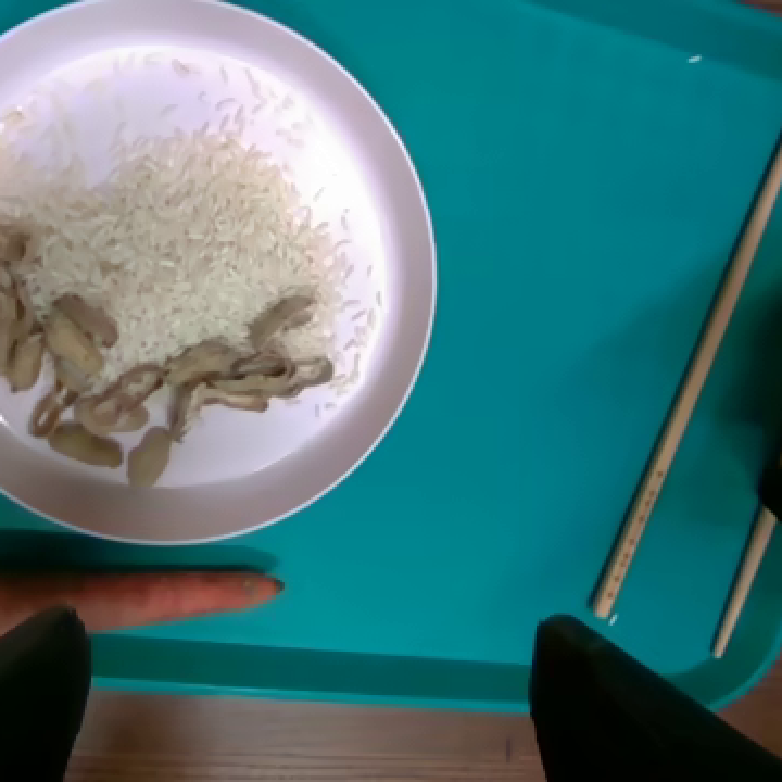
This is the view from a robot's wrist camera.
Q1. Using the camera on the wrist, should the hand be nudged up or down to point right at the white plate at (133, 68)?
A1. Up.

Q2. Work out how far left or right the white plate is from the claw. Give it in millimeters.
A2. Left: 59 millimetres.

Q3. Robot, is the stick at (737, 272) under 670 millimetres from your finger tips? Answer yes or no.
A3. Yes.

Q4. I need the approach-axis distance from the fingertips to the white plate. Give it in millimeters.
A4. 186 millimetres.

